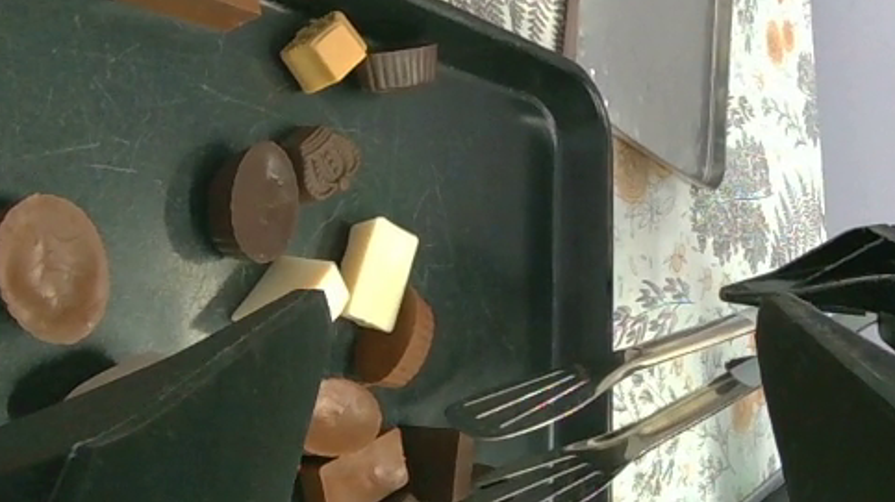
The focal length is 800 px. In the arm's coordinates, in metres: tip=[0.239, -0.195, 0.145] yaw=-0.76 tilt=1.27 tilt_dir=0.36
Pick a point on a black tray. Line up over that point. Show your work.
Black tray: pixel (100, 102)
Going straight down, the gripper lands at: (154, 312)
Error right in the image ~ -0.021 m
Error up in the image ~ 0.057 m
Image right, in the arm's axes = (cos(yaw), sin(yaw)) = (cos(-0.76), sin(-0.76)) = (0.725, -0.689)
Image up, in the arm's axes = (-sin(yaw), cos(yaw)) = (0.689, 0.725)
Move = error right * image right + error up * image up = -0.021 * (0.725, -0.689) + 0.057 * (0.689, 0.725) = (0.024, 0.056) m
New position = tip + move = (0.239, -0.195) + (0.024, 0.056) = (0.263, -0.139) m
Length of the move = sqrt(0.024**2 + 0.056**2) = 0.061 m
Lined up before the move (within 0.02 m)? 0.061 >= 0.02, so no
